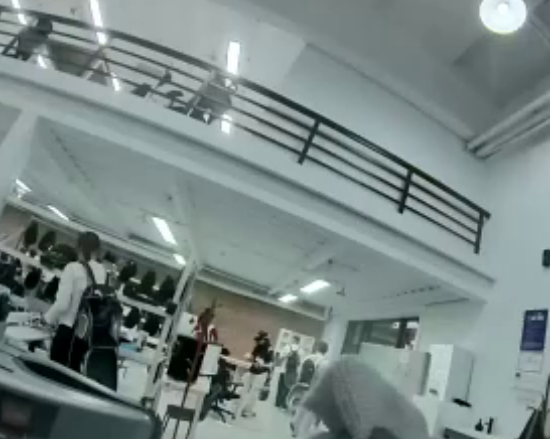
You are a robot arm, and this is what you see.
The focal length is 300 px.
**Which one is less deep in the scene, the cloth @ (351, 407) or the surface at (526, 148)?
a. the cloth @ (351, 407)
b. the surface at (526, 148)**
a

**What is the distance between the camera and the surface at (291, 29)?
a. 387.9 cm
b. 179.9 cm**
a

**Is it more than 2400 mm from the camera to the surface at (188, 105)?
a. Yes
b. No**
a

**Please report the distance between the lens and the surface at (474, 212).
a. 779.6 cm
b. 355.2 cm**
b

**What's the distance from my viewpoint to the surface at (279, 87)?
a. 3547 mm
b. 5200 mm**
a

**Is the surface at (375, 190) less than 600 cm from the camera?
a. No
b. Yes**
b

